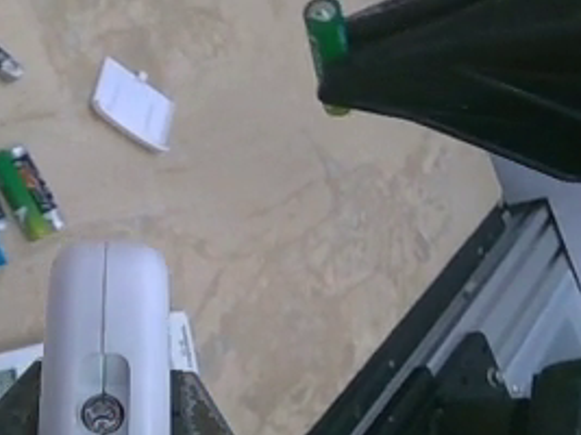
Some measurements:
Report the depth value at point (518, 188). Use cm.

Roughly 79.5 cm.

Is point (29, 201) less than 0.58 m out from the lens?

yep

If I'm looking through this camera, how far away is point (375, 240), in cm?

Around 59.0 cm.

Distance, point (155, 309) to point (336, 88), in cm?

13.9 cm or so.

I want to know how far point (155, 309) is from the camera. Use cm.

Maybe 11.0 cm.

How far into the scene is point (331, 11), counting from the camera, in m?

0.225 m or so.

